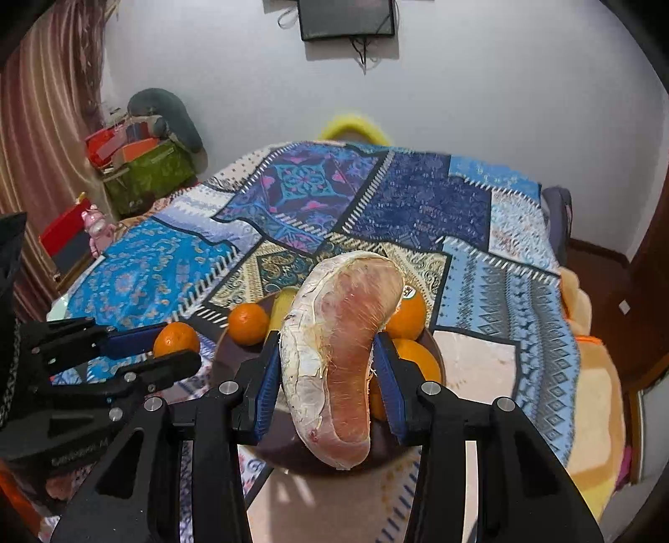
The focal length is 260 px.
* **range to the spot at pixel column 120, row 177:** 996 millimeters.
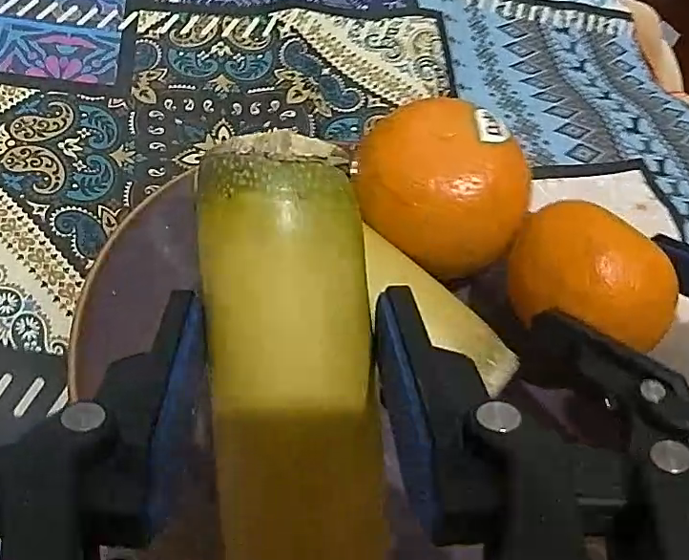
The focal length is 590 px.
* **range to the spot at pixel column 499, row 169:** 194 millimeters.
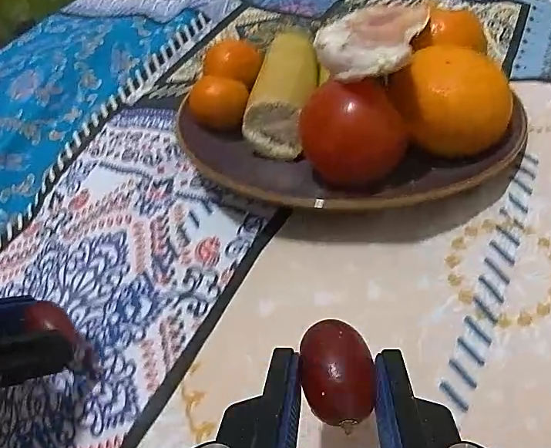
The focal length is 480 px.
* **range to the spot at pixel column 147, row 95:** 338 millimeters.
